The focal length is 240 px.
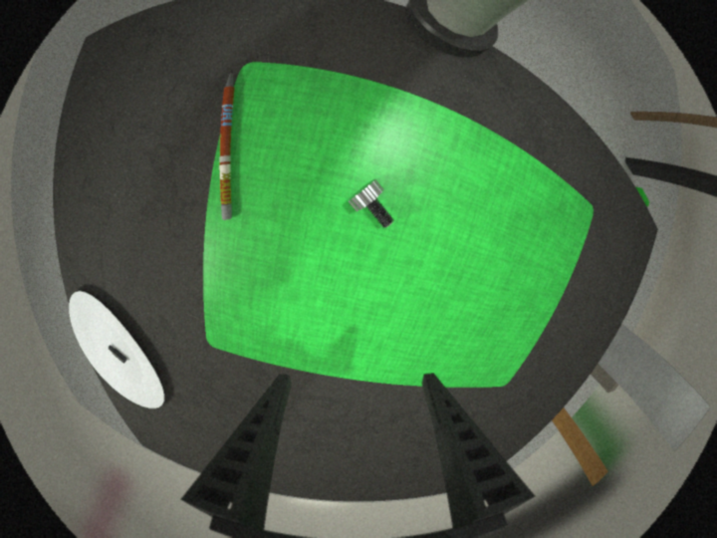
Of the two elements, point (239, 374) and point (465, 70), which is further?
point (239, 374)

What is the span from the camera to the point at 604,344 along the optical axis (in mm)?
331

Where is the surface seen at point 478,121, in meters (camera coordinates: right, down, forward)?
(0.111, -0.137, 0.175)

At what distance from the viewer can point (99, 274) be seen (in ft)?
0.653

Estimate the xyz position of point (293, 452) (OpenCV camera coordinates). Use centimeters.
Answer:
(-12.1, 34.2, 34.9)

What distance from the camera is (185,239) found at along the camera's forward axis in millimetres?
198

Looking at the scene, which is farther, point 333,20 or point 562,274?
point 562,274

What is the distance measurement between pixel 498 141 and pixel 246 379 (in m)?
0.393

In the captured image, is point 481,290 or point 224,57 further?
point 481,290

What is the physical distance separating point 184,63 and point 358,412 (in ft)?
1.550

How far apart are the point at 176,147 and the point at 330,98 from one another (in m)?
0.152

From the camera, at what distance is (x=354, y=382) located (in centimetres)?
27.7

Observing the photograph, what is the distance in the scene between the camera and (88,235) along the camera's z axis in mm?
178

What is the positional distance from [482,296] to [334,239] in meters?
0.171

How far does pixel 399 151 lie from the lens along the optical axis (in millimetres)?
184

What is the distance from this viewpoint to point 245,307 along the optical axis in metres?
0.228

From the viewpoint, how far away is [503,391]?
320mm
